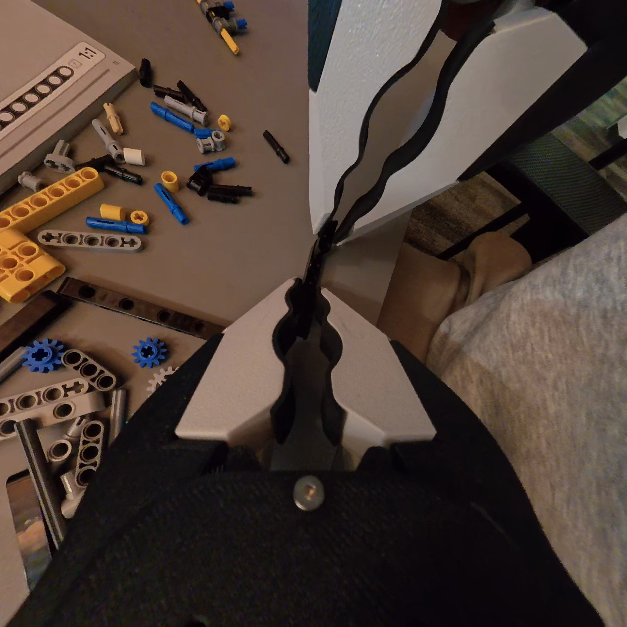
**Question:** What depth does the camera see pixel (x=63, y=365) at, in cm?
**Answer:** From where the picture was taken, pixel (x=63, y=365) is about 11.2 cm away.

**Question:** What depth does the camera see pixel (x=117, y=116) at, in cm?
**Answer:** From where the picture was taken, pixel (x=117, y=116) is about 14.2 cm away.

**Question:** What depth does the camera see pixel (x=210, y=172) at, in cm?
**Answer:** From where the picture was taken, pixel (x=210, y=172) is about 14.8 cm away.

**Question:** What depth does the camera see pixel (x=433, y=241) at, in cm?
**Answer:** From where the picture was taken, pixel (x=433, y=241) is about 116.6 cm away.

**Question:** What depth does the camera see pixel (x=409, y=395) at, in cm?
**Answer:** From where the picture was taken, pixel (x=409, y=395) is about 7.4 cm away.

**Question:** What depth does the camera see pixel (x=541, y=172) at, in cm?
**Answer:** From where the picture was taken, pixel (x=541, y=172) is about 25.2 cm away.

